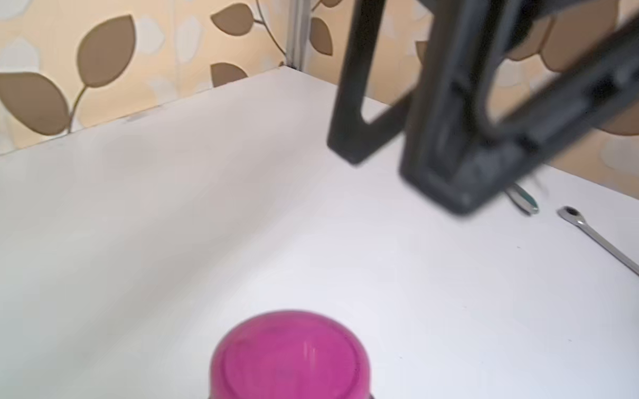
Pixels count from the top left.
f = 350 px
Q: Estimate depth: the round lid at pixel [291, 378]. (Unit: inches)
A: 2.7 in.
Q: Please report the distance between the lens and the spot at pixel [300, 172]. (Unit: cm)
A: 47.0 cm.
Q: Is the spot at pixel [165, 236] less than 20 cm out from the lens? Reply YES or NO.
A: NO.
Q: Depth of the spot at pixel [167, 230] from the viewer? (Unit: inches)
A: 13.9 in.
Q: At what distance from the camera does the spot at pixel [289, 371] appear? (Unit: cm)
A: 7.1 cm.
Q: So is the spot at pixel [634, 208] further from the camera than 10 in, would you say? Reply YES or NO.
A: YES.
